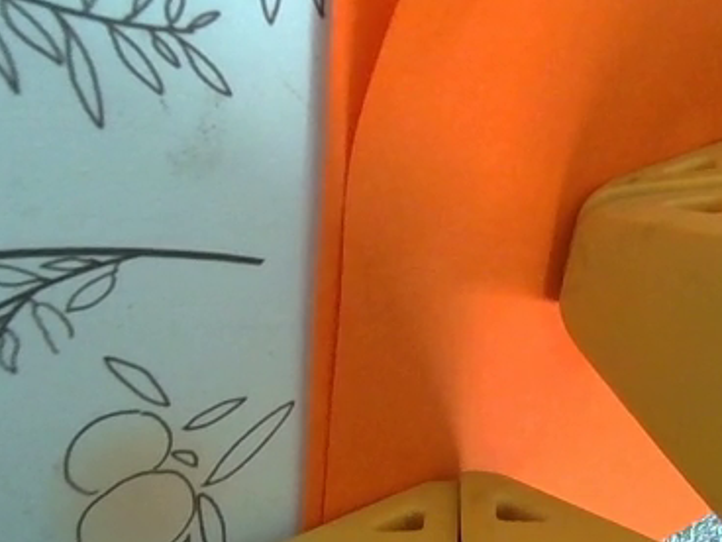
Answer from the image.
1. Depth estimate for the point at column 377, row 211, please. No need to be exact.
Roughly 7 centimetres.
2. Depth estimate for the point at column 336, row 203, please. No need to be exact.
Roughly 7 centimetres.
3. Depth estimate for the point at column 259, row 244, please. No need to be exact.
Roughly 7 centimetres.
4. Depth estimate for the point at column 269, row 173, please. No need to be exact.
Roughly 7 centimetres.
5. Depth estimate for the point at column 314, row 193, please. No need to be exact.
Roughly 7 centimetres.
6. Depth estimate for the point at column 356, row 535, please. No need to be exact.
Roughly 8 centimetres.
